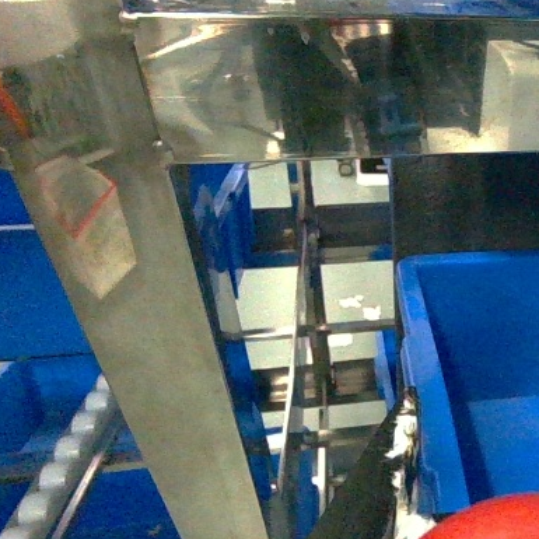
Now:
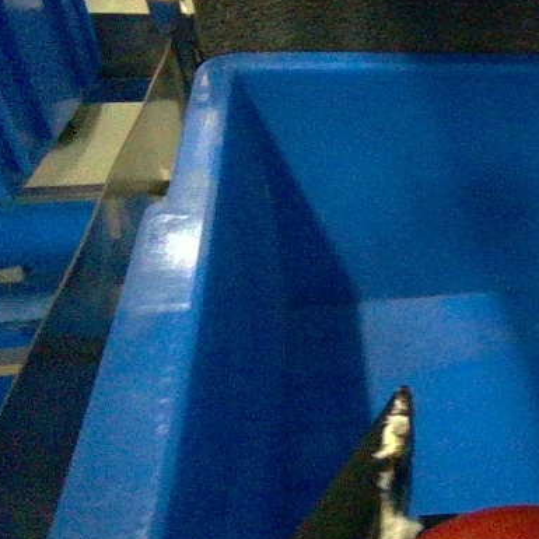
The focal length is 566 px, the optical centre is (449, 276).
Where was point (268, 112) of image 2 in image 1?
[429, 286]
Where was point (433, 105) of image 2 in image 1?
[520, 279]
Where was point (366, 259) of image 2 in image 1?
[474, 372]
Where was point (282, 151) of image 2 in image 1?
[433, 307]
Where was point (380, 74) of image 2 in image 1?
[491, 264]
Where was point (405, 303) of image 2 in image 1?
[497, 402]
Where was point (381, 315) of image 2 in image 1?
[483, 410]
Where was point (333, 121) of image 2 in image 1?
[464, 289]
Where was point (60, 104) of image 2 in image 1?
[238, 272]
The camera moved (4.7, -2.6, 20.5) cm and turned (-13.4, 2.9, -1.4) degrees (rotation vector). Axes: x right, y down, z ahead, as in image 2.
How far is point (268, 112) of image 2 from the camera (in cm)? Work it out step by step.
Same point in image 1: (429, 286)
Lens distortion: small
Without the rotation = (429, 286) rotated by (13.4, -2.9, 1.4) degrees = (401, 151)
Parallax in x = 401 - 268 = 133 px
Pixels from centre = 401 - 449 = -48 px
Depth = (focal length * move right - pixels from centre * move ahead) / parallax = (566 * 4.7 - (-48) * 20.5) / 133 = (2660.2 - (-984)) / 133 = 3644.2 / 133 = 27.4 cm
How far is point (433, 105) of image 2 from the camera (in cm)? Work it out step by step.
Same point in image 1: (520, 279)
Lens distortion: small
Without the rotation = (520, 279) rotated by (13.4, -2.9, 1.4) degrees = (494, 146)
Parallax in x = 494 - 433 = 61 px
Pixels from centre = 494 - 449 = 45 px
Depth = (focal length * move right - pixels from centre * move ahead) / parallax = (566 * 4.7 - 45 * 20.5) / 61 = (2660.2 - 922.5) / 61 = 1737.7 / 61 = 28.5 cm
